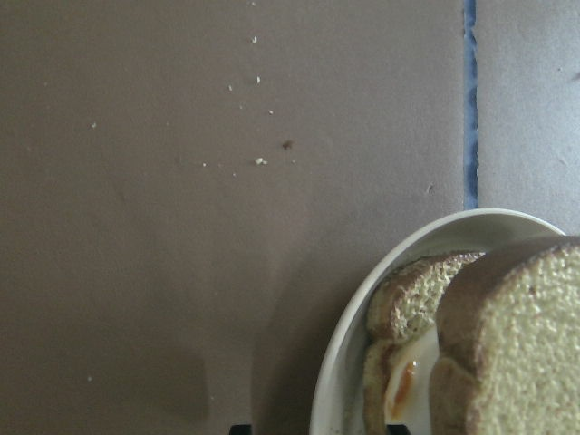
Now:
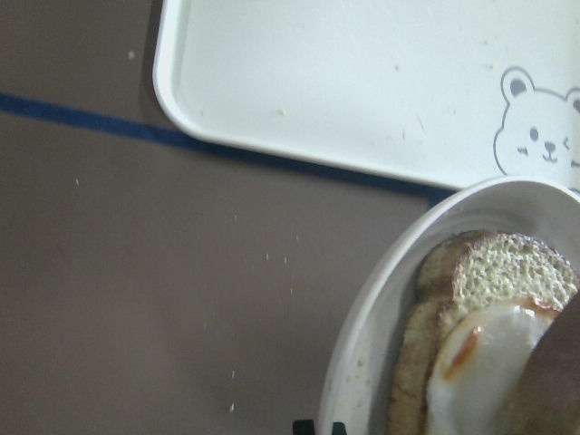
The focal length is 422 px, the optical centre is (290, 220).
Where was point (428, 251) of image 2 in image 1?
moved
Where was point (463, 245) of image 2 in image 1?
moved
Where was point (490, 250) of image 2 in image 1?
moved
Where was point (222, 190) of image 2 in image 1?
out of view
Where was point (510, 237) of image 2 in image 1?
moved
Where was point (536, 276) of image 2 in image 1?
out of view
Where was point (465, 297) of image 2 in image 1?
moved
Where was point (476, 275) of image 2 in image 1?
moved
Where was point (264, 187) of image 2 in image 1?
out of view
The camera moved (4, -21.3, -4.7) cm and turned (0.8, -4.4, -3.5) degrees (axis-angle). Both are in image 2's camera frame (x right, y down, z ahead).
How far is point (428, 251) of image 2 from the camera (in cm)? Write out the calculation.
Match in image 1: it moved, so can't triangulate
Estimated depth: about 18.3 cm
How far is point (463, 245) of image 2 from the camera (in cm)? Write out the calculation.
Match in image 1: it moved, so can't triangulate
Estimated depth: about 17.4 cm
